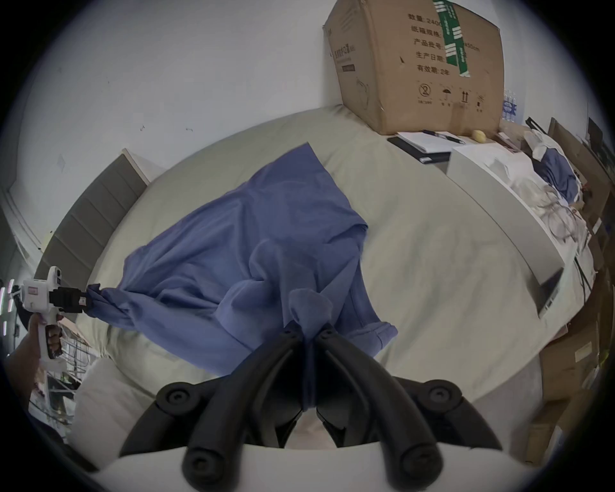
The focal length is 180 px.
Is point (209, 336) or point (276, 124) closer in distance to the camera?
point (209, 336)

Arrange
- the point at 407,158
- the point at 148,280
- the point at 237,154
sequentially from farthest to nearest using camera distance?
the point at 237,154, the point at 407,158, the point at 148,280

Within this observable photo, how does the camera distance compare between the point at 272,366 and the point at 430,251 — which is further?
the point at 430,251

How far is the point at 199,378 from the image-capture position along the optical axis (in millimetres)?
166

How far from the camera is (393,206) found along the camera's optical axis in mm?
261

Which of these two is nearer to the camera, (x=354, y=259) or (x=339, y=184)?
(x=354, y=259)

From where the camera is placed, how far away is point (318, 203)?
10.91 inches

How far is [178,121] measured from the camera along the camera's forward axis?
77.4 cm

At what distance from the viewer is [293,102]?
0.81 m

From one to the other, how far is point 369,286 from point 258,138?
0.72 meters

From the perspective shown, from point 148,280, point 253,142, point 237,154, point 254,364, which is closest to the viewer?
point 254,364

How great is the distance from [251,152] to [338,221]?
1.566 feet

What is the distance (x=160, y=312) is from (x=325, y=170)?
0.38 meters

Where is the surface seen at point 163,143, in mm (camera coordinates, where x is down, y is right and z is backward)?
(-706, -987, -857)

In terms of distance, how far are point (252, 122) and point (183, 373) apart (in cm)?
116.1

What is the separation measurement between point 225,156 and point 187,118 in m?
0.61

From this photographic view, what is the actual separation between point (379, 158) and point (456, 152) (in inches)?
6.75

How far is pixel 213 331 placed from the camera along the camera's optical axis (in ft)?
0.59

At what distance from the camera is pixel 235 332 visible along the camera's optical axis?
17.1cm

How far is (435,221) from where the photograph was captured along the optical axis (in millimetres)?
226

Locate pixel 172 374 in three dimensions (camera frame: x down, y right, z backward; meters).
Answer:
(0.190, -0.199, -0.175)

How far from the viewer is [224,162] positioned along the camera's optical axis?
57.8 cm

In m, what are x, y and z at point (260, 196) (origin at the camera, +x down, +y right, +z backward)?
(-0.090, -0.085, -0.314)
